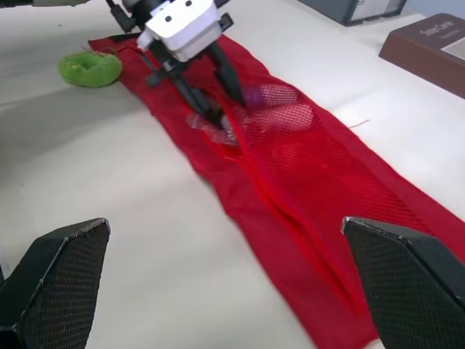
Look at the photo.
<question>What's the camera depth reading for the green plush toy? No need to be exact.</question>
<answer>15 inches</answer>
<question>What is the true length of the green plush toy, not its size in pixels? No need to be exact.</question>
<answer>3 inches</answer>
